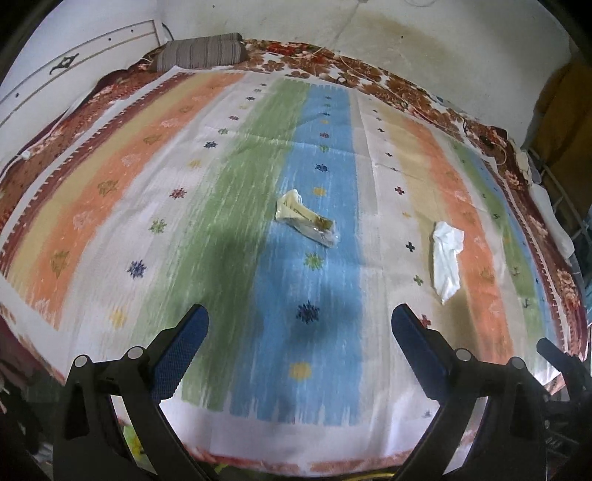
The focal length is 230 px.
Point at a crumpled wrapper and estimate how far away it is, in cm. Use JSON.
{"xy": [305, 218], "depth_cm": 25.6}
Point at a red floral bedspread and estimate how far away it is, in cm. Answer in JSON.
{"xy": [370, 74], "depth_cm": 73.2}
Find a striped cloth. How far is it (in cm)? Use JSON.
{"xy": [221, 207], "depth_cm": 27.4}
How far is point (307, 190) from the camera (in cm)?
32.3
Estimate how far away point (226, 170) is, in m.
0.31
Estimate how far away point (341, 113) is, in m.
0.51
